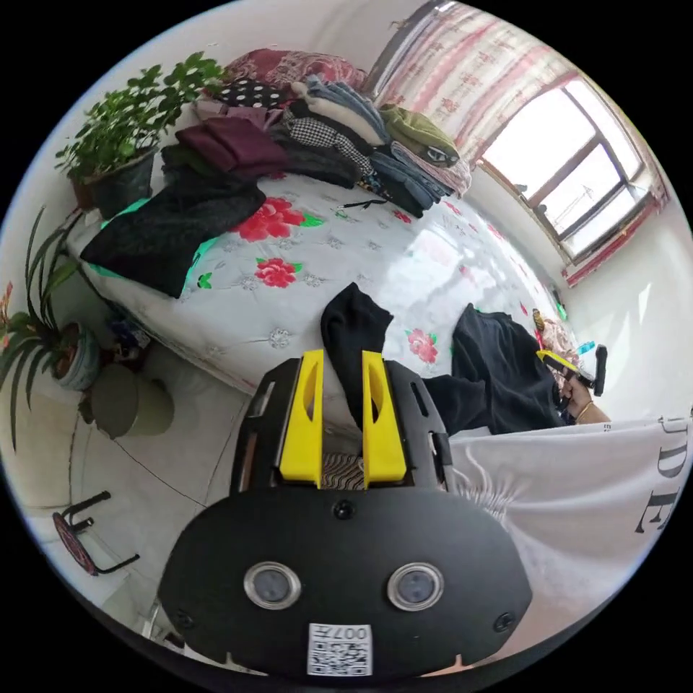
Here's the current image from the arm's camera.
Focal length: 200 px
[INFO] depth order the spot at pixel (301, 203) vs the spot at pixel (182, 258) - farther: spot at pixel (301, 203)
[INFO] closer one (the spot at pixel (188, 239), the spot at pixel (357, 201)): spot at pixel (188, 239)
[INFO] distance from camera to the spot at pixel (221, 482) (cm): 73.2
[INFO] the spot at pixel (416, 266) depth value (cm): 51.2
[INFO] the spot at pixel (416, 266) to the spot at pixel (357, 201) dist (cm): 29.9
